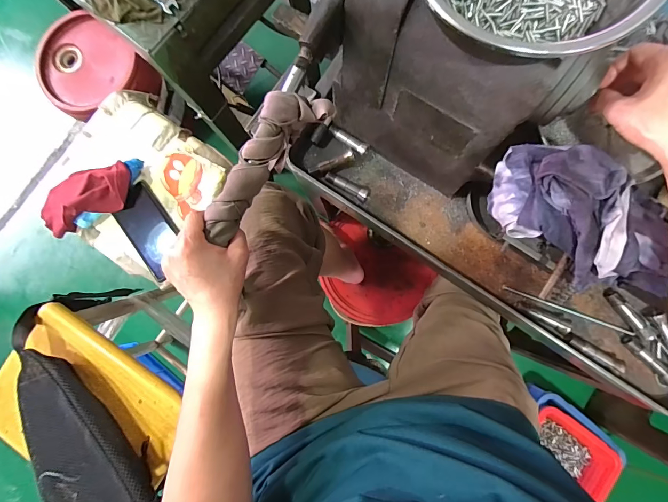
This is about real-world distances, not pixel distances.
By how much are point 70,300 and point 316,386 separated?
50.6 cm

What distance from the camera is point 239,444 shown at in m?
0.321

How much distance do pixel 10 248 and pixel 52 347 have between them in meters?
1.087

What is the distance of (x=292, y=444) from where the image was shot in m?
0.385

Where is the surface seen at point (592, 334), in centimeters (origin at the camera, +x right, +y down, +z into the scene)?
(39.1, 12.6, 53.8)

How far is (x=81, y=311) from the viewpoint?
2.125 feet

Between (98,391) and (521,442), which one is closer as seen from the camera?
(521,442)

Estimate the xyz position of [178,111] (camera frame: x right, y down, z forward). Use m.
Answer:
(-0.528, -0.473, 1.205)

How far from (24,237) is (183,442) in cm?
146.9

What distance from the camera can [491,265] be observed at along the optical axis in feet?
1.802

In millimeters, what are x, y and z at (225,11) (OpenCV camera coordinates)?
(-200, -442, 657)

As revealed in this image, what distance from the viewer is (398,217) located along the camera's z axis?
0.573 m

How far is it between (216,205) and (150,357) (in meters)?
0.998

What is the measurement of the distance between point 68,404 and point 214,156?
42.5 cm

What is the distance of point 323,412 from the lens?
1.324 ft

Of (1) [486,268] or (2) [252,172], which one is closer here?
(2) [252,172]

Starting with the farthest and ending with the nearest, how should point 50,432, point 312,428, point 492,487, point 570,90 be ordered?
point 50,432
point 312,428
point 570,90
point 492,487

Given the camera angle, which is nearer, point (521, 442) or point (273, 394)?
point (521, 442)

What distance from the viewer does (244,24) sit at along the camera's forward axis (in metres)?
0.714

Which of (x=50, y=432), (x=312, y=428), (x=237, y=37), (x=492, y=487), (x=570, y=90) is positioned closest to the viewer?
(x=492, y=487)

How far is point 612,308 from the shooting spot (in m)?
0.528

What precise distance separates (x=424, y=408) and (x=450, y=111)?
0.321 meters

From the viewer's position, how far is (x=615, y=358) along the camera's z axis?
51.1 centimetres
